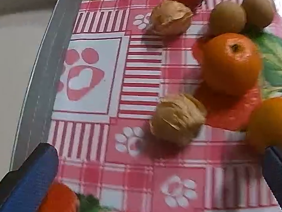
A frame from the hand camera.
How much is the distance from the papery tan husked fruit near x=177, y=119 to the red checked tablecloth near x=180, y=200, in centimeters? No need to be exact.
5 cm
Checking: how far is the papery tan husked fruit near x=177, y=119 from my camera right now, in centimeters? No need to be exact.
12 cm
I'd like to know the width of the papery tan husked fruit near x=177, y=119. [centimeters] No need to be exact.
3 cm
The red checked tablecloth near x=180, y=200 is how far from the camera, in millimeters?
121 mm
